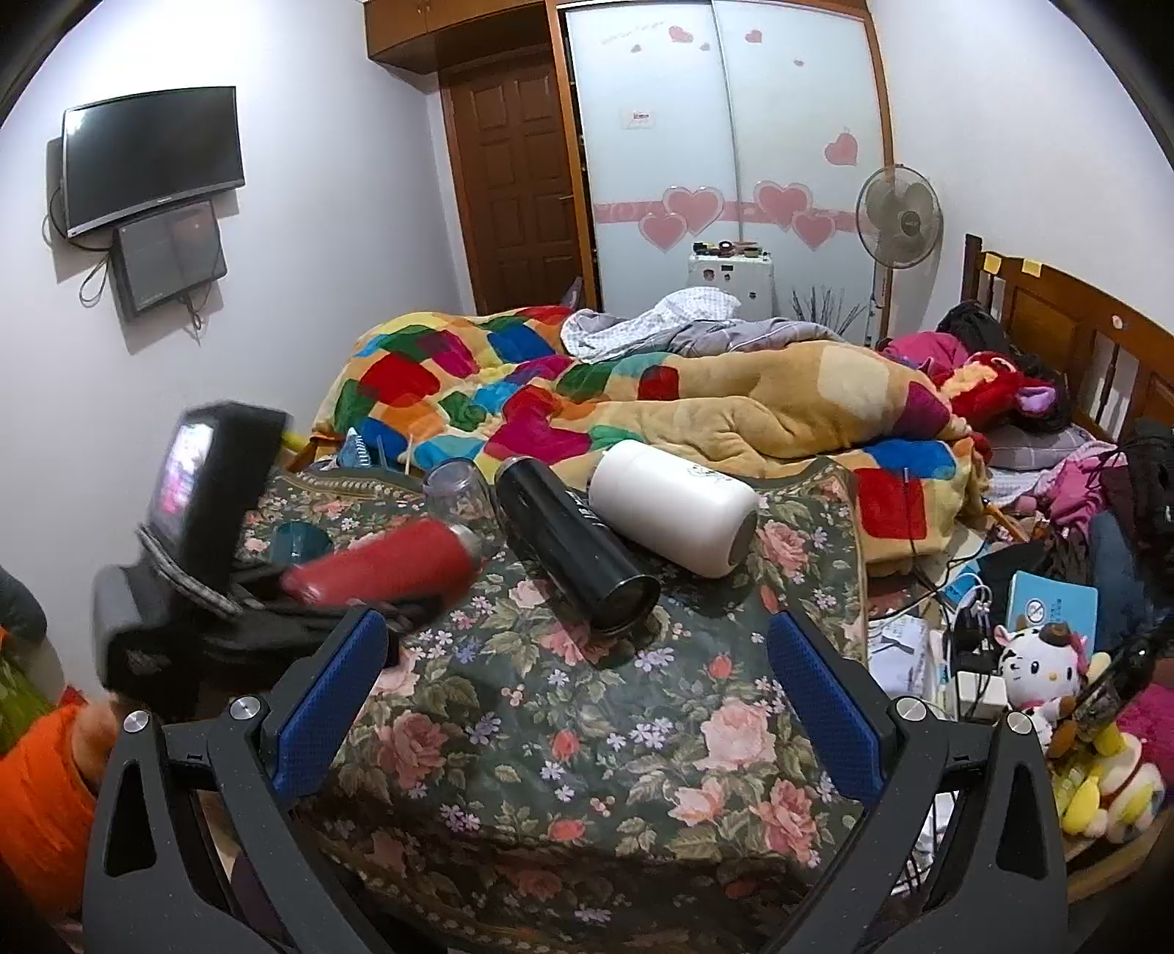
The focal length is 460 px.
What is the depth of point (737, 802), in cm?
21.9
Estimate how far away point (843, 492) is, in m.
0.476
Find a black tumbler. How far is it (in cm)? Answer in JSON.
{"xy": [544, 514], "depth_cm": 37.9}
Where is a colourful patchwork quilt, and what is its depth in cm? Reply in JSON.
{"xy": [430, 389], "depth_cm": 88.9}
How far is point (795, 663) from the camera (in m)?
0.097
